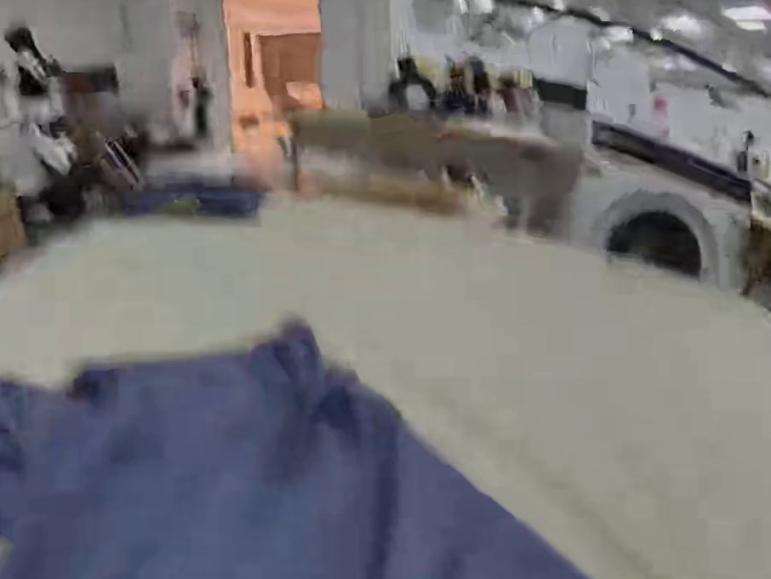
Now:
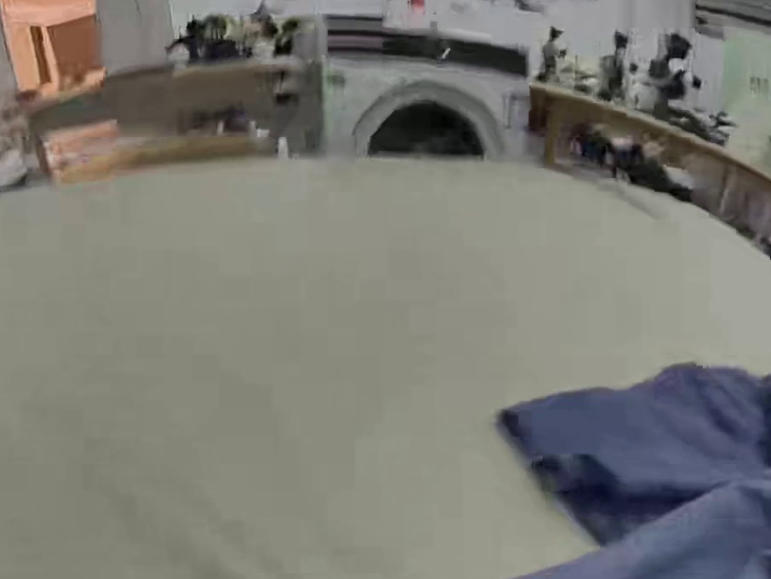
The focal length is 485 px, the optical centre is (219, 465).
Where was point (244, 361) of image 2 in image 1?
[641, 441]
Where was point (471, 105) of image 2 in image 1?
[700, 224]
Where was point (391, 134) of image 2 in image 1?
[623, 233]
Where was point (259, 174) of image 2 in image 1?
[558, 259]
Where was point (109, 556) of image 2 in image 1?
[617, 563]
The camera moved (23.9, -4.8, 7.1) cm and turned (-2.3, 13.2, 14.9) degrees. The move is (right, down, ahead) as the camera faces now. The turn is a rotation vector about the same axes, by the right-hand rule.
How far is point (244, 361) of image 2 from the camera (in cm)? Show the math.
In image 1: (641, 441)
Lens distortion: too large to triangulate
Depth by eye ≈ 30.0 cm
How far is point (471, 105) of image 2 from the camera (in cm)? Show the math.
In image 1: (700, 224)
Lens distortion: too large to triangulate
Depth by eye ≈ 93.4 cm
